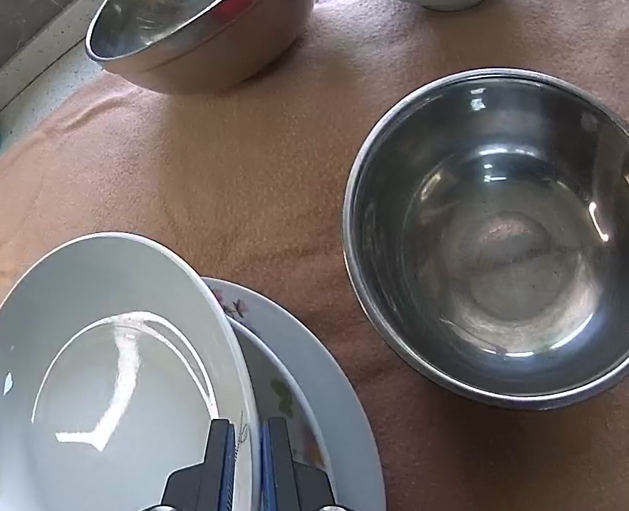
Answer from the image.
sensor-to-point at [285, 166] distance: 220 millimetres
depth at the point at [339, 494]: 142 millimetres
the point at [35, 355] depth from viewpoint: 184 millimetres
